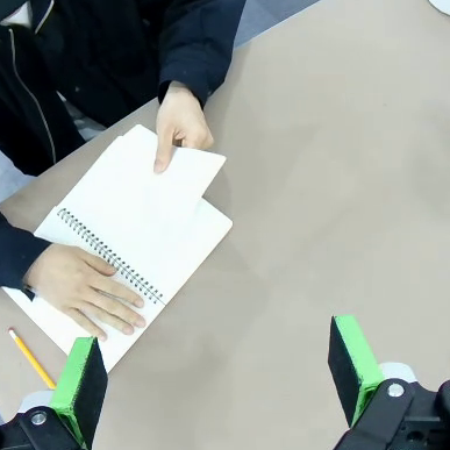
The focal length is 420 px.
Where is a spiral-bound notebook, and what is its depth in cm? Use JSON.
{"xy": [135, 216], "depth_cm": 57.1}
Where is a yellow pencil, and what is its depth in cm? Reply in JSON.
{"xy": [21, 344], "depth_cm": 55.0}
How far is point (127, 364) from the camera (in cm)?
53.1
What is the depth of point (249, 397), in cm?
50.3
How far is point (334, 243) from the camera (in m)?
0.533
